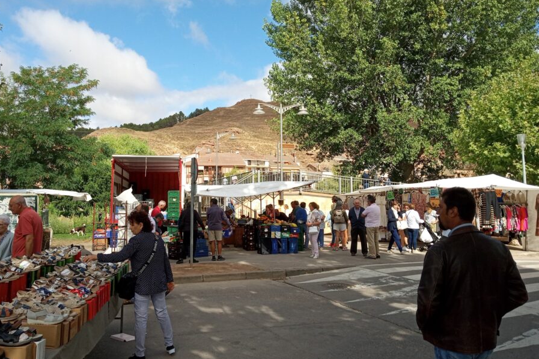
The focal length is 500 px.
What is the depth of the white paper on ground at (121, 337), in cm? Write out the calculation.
Endpoints: (110, 336), (135, 338)
Physical size ≈ 32.9 cm
Size in the image = √((135 − 110)² + (338 − 336)²) = 25 px
Depth = focal length × physical size ÷ size in the image = 500 × 32.9 ÷ 25 = 658.0 cm
